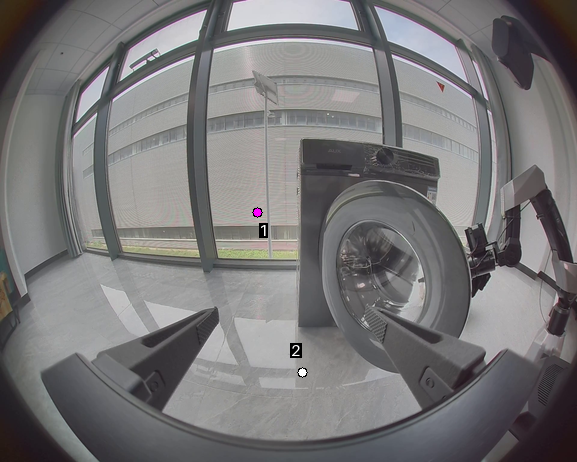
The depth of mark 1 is 1213 mm.
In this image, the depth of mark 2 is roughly 485 mm.
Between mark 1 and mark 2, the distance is 1059 mm.
